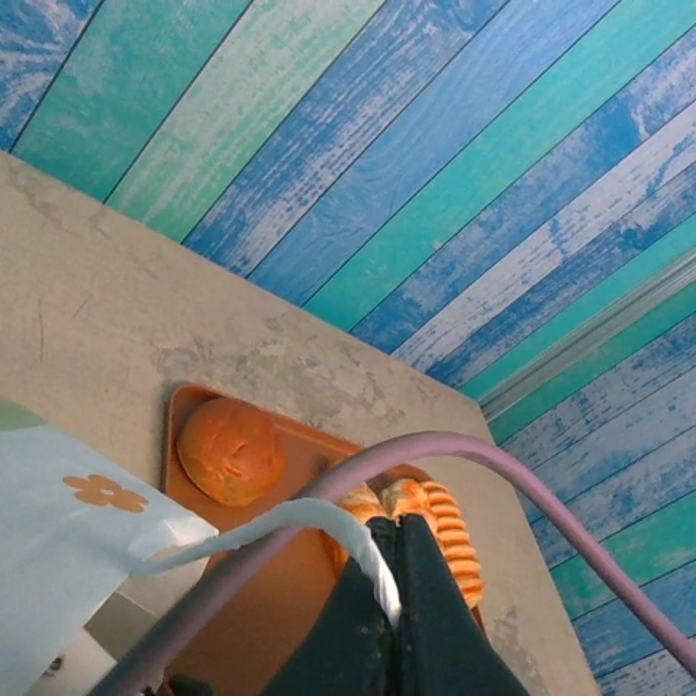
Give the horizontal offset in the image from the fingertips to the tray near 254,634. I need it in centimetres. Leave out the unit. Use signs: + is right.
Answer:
-10.2
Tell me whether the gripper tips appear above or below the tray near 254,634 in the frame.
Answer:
above
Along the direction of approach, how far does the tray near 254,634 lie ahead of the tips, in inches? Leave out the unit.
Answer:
8.0
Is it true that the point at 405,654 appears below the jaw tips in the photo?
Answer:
yes
